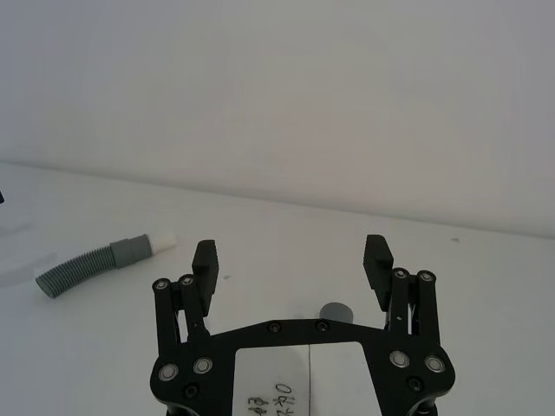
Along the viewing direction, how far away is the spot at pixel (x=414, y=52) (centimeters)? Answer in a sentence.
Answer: The distance between the lens and the spot at pixel (x=414, y=52) is 32.3 centimeters.
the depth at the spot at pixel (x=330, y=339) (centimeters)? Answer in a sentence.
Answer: The distance from the camera to the spot at pixel (x=330, y=339) is 11.5 centimeters.
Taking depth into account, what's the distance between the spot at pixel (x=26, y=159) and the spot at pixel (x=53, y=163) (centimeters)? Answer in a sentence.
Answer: The Euclidean distance from the spot at pixel (x=26, y=159) to the spot at pixel (x=53, y=163) measures 4.8 centimeters.
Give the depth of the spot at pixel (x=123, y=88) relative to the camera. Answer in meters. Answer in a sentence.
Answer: The z-distance from the camera to the spot at pixel (x=123, y=88) is 0.419 meters.
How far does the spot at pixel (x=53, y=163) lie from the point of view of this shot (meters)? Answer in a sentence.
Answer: The distance between the lens and the spot at pixel (x=53, y=163) is 0.511 meters.
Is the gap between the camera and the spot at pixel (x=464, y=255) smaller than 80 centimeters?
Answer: Yes.
